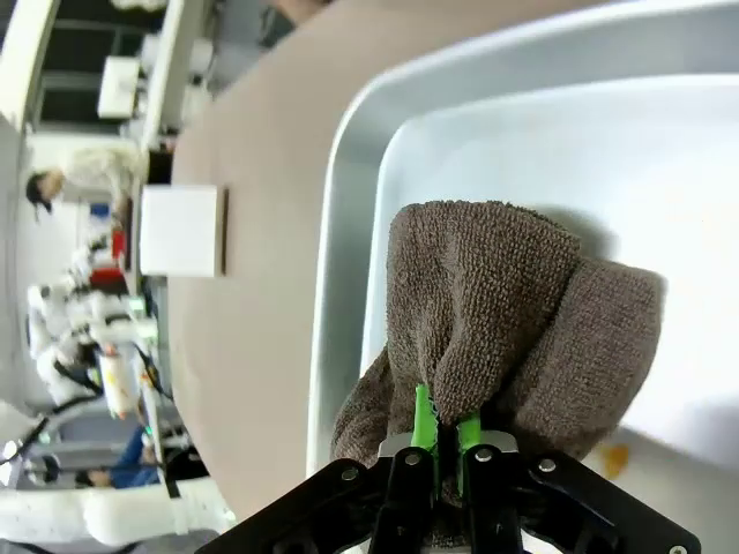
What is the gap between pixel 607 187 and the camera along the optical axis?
122 mm

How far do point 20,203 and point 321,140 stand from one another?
534.7cm

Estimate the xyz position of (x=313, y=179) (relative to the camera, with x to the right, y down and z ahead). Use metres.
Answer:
(-0.035, -0.078, 0.291)

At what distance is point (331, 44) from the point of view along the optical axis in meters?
0.270

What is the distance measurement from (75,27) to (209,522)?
5719 mm

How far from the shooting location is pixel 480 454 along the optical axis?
99 millimetres

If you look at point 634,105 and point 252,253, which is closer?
point 634,105

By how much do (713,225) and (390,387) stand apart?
0.124 metres

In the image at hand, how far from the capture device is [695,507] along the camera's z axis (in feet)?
0.296

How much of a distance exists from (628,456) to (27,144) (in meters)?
5.836

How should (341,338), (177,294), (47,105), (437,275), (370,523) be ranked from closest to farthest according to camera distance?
(370,523)
(437,275)
(341,338)
(177,294)
(47,105)

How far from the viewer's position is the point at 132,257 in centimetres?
184.6

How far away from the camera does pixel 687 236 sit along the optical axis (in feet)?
0.328

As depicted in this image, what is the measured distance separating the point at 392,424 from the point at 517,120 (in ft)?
0.415

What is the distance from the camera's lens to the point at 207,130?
0.577 meters

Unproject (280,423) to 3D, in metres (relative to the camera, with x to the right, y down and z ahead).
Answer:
(-0.072, 0.116, 0.349)

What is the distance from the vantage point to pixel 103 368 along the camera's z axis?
0.654 m

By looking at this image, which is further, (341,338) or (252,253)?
(252,253)

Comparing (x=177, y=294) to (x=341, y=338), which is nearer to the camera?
(x=341, y=338)

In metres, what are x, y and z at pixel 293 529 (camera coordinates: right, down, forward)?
(-0.015, 0.052, 0.080)

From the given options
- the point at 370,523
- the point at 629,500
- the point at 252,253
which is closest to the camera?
the point at 629,500

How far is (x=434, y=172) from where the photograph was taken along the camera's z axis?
192mm

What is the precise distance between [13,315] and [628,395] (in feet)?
18.337
